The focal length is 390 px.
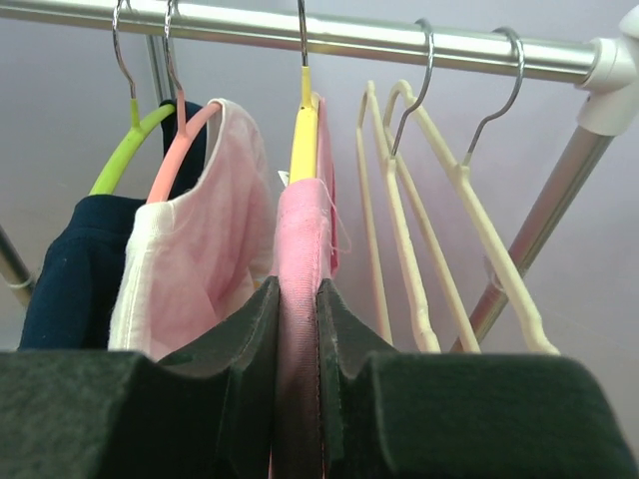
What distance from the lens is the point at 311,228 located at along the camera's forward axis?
5.57 inches

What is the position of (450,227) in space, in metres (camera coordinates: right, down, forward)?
(0.175, -0.013, 0.506)

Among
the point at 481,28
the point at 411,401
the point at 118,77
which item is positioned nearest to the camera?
the point at 411,401

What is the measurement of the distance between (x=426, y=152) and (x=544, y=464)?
476mm

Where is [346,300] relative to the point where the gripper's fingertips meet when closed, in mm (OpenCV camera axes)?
(62, 96, 558)

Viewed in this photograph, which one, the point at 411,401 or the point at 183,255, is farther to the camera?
the point at 183,255

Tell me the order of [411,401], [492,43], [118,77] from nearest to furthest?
[411,401] < [492,43] < [118,77]

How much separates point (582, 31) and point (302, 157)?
32.0 cm

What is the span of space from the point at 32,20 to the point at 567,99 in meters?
0.427

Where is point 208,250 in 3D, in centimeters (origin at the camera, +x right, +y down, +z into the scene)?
(-7.8, 1.0, 27.8)

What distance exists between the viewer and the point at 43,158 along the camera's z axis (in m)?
0.589

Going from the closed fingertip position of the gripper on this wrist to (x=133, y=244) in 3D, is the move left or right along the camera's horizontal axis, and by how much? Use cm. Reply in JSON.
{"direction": "left", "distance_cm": 9.2}

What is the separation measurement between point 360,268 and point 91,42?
1.768ft

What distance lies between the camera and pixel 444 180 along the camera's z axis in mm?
478

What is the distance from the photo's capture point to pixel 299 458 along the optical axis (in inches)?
3.87

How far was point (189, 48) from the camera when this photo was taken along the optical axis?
62.8 cm

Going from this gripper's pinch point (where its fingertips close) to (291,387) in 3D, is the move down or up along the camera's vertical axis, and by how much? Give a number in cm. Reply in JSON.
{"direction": "down", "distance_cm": 2.2}

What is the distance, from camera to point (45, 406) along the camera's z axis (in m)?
0.031

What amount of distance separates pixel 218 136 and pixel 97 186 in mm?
112

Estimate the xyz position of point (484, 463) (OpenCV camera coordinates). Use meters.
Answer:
(0.013, 0.017, 0.029)

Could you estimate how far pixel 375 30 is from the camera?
0.205 m

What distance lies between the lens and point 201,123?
0.937ft

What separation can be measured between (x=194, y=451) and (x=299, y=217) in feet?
0.335

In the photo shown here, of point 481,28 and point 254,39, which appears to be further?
point 481,28

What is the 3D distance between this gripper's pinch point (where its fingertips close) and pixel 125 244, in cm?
11.5

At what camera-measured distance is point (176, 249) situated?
0.730 ft

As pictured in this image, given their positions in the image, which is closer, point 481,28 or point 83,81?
point 481,28
